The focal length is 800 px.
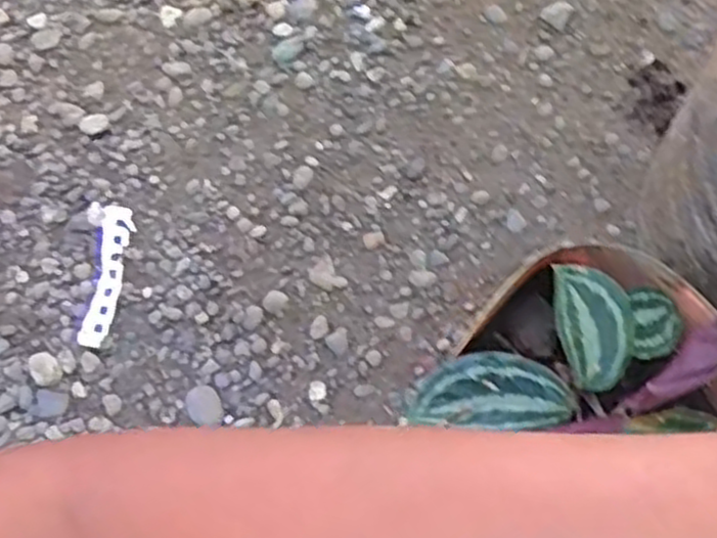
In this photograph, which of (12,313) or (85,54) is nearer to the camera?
(12,313)

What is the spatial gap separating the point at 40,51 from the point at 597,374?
47.5 centimetres

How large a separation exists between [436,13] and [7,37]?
12.92 inches

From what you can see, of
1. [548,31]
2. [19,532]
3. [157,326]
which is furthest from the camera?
[548,31]

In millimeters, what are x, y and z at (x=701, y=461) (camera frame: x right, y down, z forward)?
(108, 61, 248)

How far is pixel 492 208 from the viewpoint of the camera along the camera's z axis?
563 millimetres

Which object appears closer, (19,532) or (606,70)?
(19,532)

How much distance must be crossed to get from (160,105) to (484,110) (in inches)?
9.52

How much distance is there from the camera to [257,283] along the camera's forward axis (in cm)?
55.2

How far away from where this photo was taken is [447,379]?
378mm

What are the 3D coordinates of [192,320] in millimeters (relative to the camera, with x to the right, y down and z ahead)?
(-112, 35, 543)

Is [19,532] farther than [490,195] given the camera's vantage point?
No

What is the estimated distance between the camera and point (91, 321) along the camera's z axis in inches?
21.30

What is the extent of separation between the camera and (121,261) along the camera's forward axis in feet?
1.825

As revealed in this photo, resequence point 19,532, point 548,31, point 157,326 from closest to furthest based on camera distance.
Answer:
point 19,532
point 157,326
point 548,31

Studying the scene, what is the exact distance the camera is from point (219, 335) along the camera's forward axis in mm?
539

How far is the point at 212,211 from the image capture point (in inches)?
22.31

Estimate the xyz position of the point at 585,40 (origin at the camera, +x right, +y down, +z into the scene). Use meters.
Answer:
(0.172, -0.173, 0.597)

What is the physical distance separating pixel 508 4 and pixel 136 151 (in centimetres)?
30.4

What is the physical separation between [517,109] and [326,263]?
0.182 meters

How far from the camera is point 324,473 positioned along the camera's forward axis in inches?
8.71

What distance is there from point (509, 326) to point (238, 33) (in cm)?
33.6

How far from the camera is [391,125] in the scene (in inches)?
23.20
